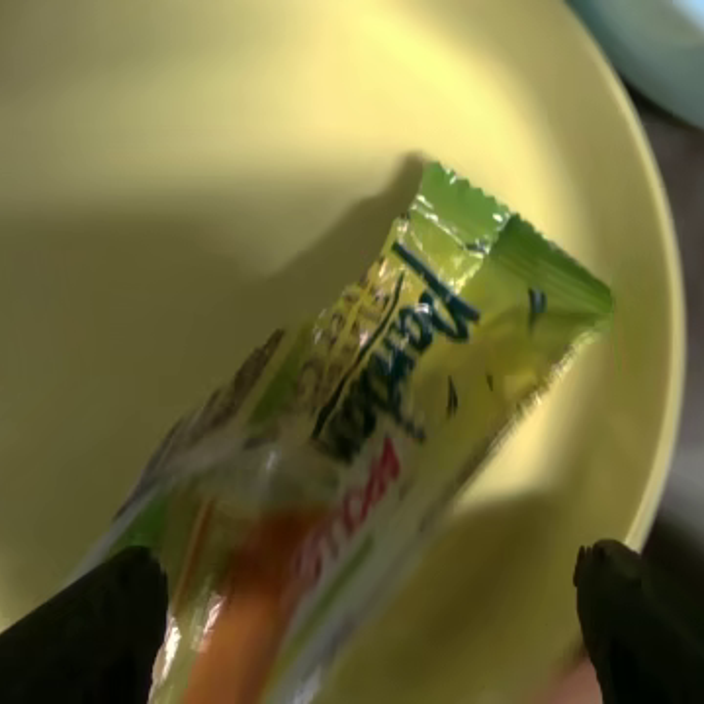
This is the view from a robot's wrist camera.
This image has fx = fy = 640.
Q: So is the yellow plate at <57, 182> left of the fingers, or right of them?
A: left
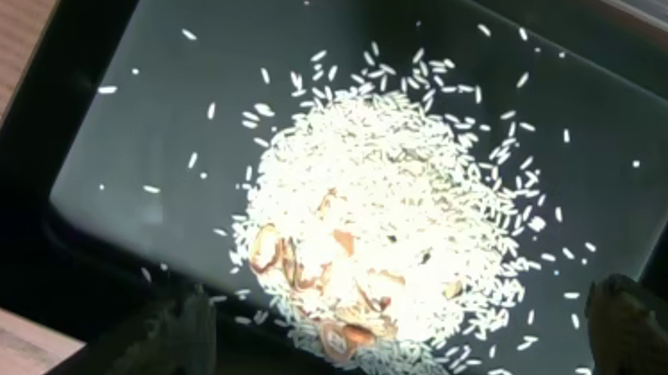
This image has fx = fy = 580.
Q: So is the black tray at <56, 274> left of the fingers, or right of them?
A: left
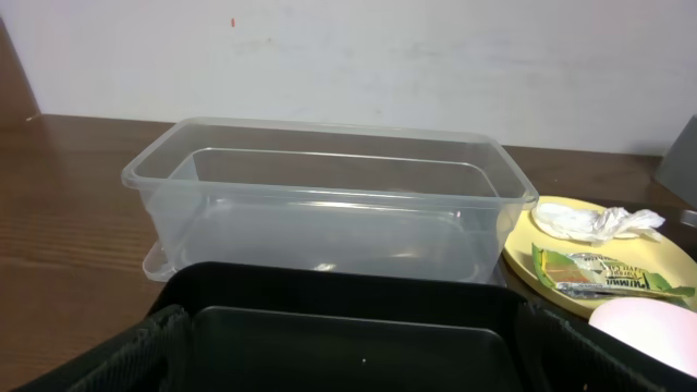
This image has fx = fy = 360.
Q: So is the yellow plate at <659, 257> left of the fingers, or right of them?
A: right
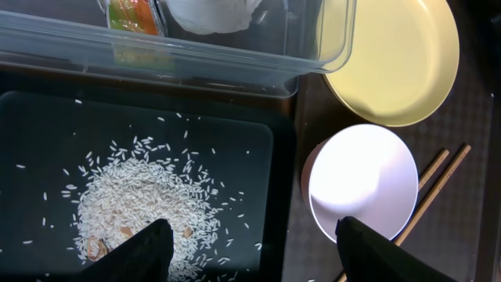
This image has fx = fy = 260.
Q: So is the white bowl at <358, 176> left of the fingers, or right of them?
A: right
